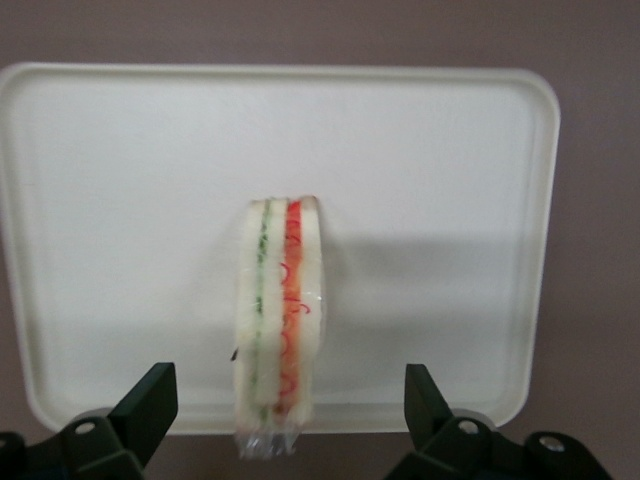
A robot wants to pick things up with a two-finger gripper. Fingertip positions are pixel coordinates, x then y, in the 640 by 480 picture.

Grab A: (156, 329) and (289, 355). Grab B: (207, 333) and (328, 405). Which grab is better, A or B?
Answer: B

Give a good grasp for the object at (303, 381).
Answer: [[206, 345], [345, 355]]

